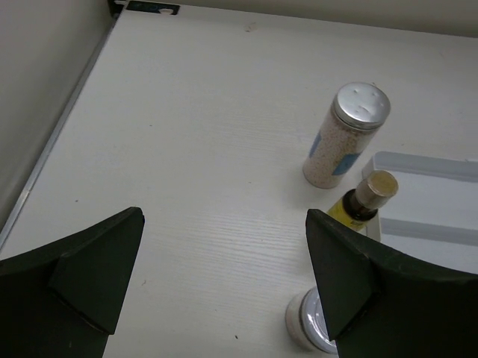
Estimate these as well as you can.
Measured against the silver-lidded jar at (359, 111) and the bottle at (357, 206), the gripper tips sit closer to the bottle.
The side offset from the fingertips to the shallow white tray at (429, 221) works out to 27.3cm right.
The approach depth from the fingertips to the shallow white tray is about 13.0cm.
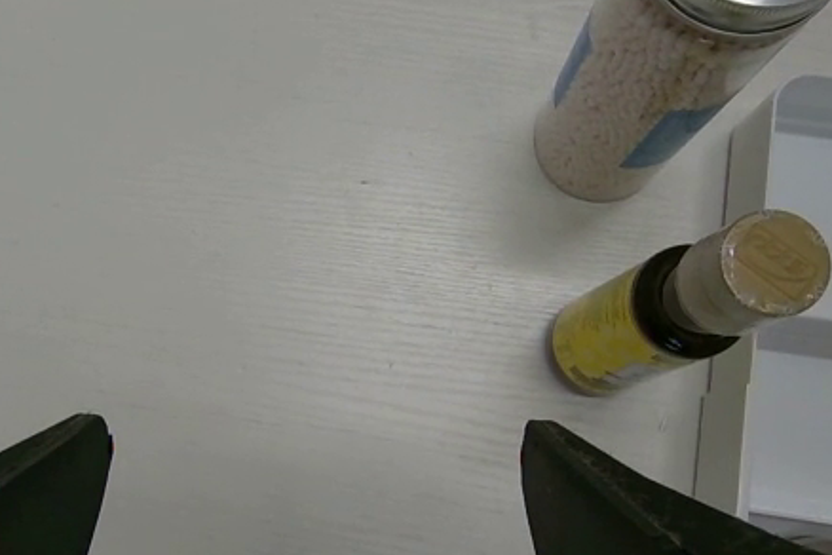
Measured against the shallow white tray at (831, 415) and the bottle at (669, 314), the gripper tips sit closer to the bottle.
